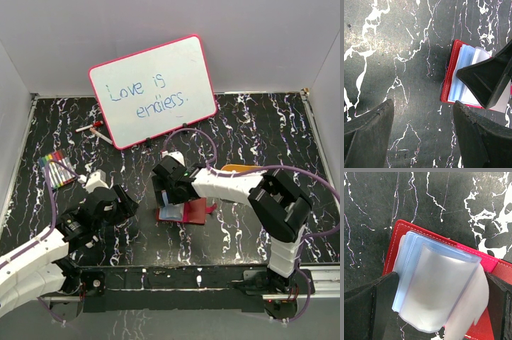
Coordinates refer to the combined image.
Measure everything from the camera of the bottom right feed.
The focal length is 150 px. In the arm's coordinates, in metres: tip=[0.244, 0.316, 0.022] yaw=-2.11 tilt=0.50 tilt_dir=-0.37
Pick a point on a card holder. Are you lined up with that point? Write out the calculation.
Card holder: at (404, 231)
Spot straight below the gripper: (439, 275)
Error right in the image ≈ -0.033 m
Error up in the image ≈ 0.042 m
Image right, in the arm's axes = (cos(yaw), sin(yaw)) = (cos(-2.11), sin(-2.11)) = (-0.513, -0.858)
Image up, in the arm's axes = (-sin(yaw), cos(yaw)) = (0.858, -0.513)
Move = error right × image right + error up × image up = -0.033 × (-0.513, -0.858) + 0.042 × (0.858, -0.513) = (0.053, 0.007) m
Goal = tip + move = (0.244, 0.316) + (0.053, 0.007) = (0.297, 0.323) m
Distance to move = √(0.053² + 0.007²) = 0.053 m
Lined up (within 0.02 m)? 0.053 ≥ 0.02, so no
